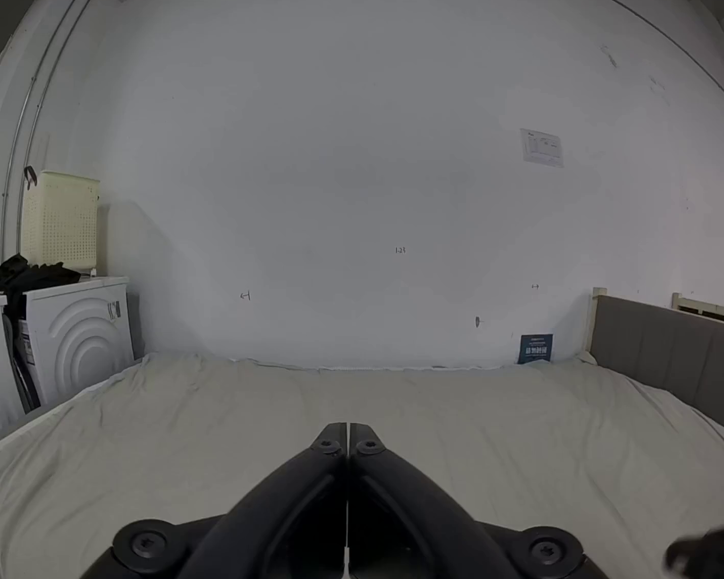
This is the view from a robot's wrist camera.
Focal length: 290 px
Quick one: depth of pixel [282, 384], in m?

0.887 metres.

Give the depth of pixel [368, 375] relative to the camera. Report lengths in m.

1.009 metres.

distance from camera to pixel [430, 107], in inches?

41.6 inches.

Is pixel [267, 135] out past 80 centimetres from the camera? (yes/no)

Yes.

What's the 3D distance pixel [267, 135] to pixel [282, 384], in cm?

98.7 centimetres.

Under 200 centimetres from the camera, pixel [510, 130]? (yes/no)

Yes.

